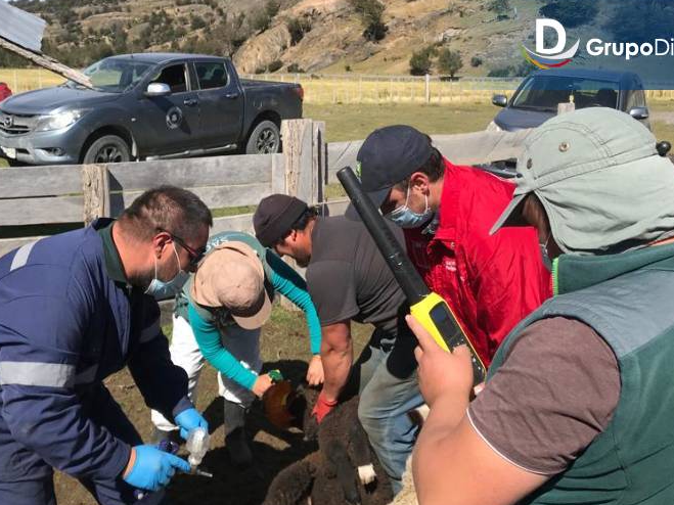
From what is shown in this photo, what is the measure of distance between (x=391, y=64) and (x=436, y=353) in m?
60.0

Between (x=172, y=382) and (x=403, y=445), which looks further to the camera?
(x=403, y=445)

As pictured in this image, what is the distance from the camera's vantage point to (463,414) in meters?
1.51

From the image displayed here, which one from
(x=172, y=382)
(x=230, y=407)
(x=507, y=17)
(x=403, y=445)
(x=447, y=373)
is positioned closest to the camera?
(x=447, y=373)

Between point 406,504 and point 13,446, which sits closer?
point 13,446

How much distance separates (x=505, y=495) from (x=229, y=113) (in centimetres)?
1152

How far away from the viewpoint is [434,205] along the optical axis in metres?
3.28

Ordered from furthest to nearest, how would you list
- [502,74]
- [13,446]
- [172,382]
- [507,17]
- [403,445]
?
[507,17], [502,74], [403,445], [172,382], [13,446]

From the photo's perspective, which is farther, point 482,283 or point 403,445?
point 403,445

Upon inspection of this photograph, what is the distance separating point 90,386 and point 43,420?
0.38 meters

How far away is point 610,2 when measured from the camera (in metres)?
58.6

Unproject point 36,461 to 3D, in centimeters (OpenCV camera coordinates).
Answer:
(-109, 76, 266)

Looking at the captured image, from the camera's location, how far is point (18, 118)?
10.5 m

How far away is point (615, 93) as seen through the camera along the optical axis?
12.1 m

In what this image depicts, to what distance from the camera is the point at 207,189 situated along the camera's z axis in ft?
21.1

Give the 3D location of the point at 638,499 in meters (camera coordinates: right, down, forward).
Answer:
(0.57, 0.47, 1.43)

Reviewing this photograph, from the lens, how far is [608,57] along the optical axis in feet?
160

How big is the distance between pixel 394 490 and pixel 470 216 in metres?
1.66

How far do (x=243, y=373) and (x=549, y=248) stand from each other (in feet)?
9.63

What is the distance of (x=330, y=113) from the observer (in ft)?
85.8

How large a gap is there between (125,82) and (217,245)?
8.04 metres

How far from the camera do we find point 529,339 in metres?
1.39

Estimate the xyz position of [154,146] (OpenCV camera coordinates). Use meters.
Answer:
(-2.77, -1.61, 11.17)
